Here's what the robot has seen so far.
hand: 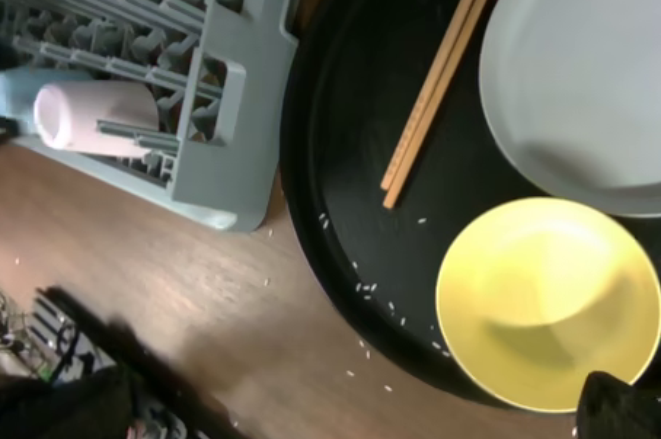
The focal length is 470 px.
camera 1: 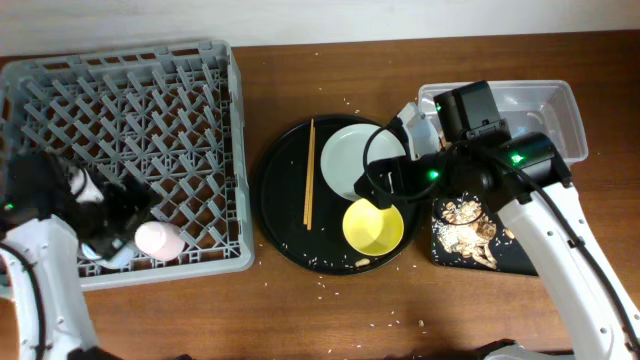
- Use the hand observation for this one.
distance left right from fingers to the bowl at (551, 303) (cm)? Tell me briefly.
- Looks like 12.8 centimeters to the right.
